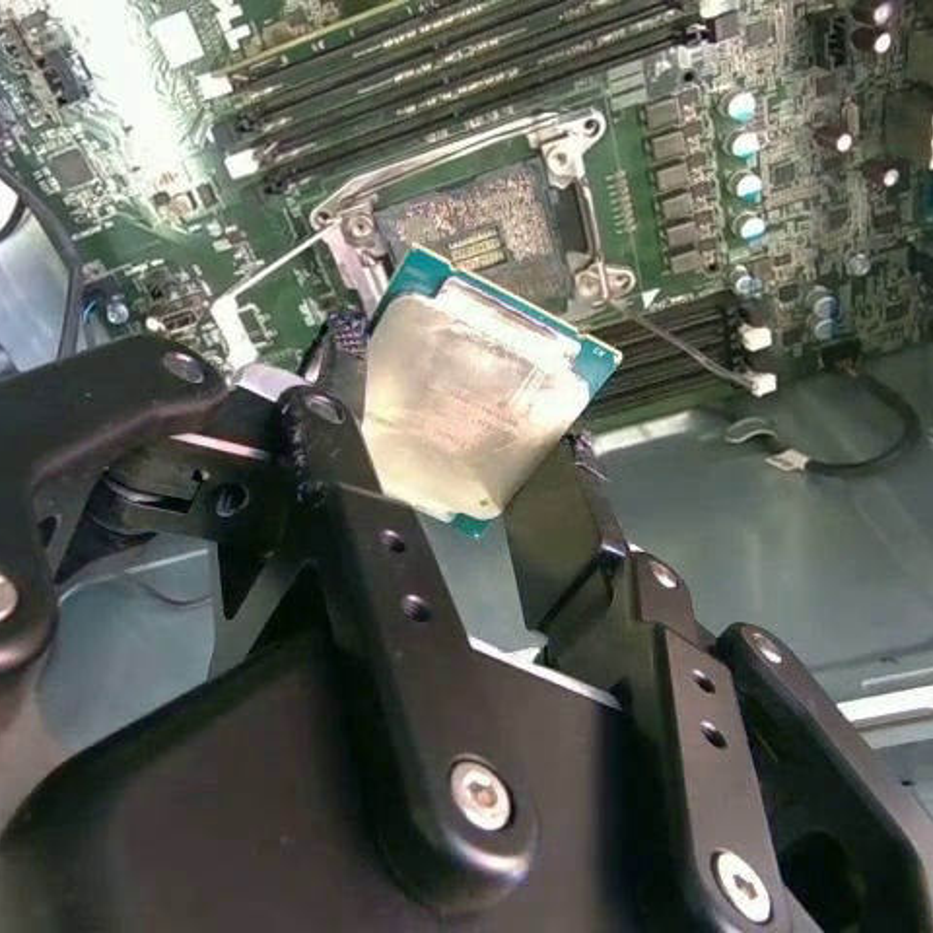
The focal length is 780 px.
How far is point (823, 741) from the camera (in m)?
0.10
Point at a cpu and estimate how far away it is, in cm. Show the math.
Position in the image: (479, 397)
Endpoints: (365, 348), (552, 447)
Size in the image = √((552 - 365)² + (447 - 348)²) = 212 px
Actual size ≈ 4.1 cm
Distance = focal length · actual size / size in the image = 780 · 4.1 / 212 = 15.1 cm
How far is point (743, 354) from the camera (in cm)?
28.4
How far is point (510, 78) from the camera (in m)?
0.24
